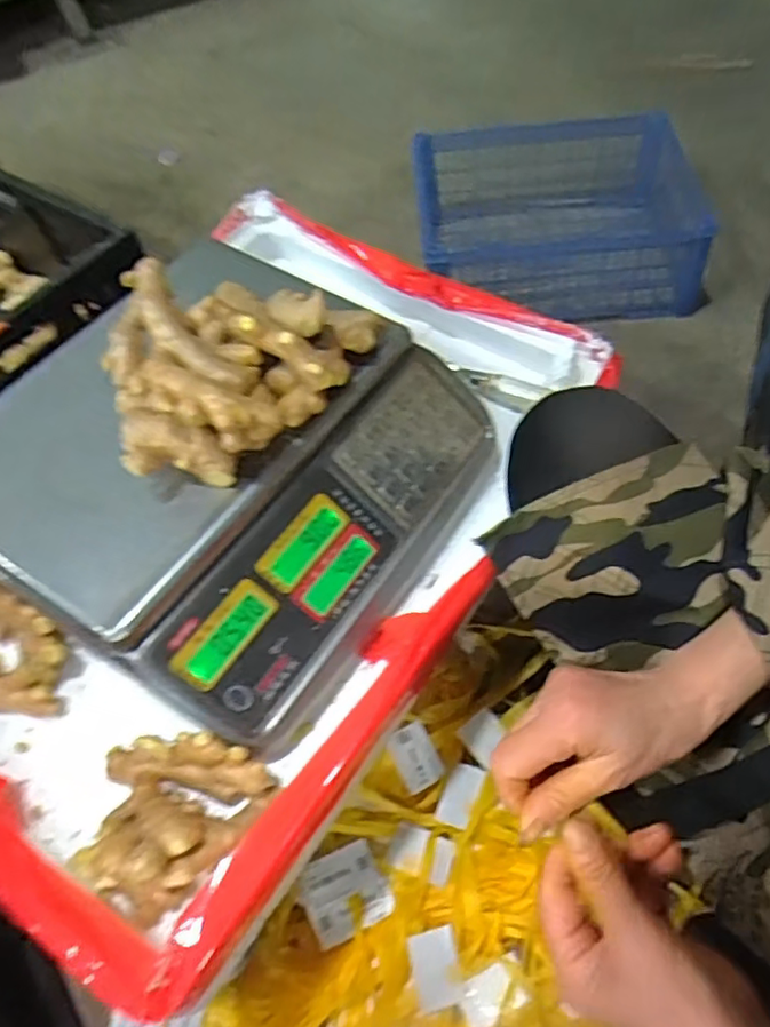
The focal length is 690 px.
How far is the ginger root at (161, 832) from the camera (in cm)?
44.6
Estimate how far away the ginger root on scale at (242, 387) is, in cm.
49.0
